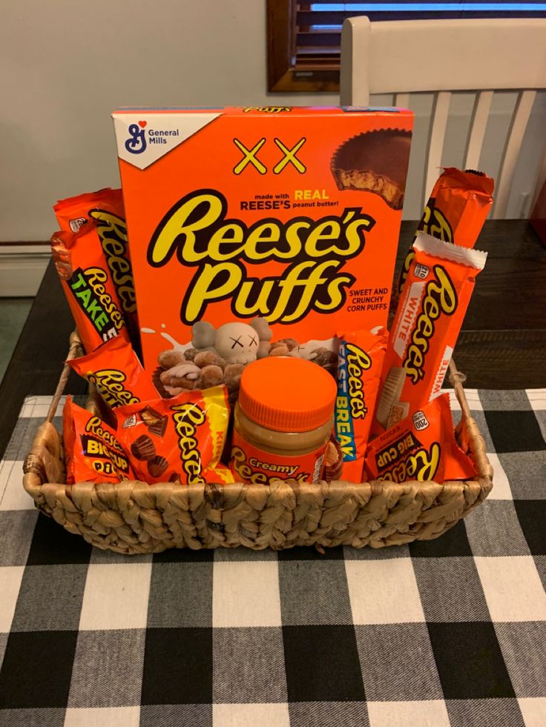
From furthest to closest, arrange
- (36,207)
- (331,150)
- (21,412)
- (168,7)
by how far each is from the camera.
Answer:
(36,207), (168,7), (21,412), (331,150)

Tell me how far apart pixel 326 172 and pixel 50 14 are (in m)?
1.27

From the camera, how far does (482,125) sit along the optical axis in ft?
3.45

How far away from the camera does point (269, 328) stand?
584 mm

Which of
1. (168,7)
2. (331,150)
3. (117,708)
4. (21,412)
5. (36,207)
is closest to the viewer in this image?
(117,708)

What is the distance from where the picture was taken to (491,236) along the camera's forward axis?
961mm

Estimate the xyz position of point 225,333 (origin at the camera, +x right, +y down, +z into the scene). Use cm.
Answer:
(-5, -3, 57)

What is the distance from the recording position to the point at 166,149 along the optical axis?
1.56 ft

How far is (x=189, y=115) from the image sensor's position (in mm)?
467

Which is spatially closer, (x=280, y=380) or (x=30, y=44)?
(x=280, y=380)

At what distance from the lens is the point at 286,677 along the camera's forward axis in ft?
1.45

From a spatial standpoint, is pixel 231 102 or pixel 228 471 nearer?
pixel 228 471

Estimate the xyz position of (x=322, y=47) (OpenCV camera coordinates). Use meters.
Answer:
(0.13, -0.84, 1.44)

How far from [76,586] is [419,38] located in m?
0.96

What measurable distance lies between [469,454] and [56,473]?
37 centimetres

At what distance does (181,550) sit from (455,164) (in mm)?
1489

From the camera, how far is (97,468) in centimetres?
48

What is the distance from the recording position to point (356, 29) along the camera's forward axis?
0.88m

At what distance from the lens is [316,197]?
0.52 meters

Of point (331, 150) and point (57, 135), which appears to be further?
point (57, 135)

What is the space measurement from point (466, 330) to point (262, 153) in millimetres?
426

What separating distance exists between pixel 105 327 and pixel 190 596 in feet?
0.91

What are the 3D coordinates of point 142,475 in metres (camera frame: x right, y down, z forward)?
(-0.12, 0.11, 0.52)
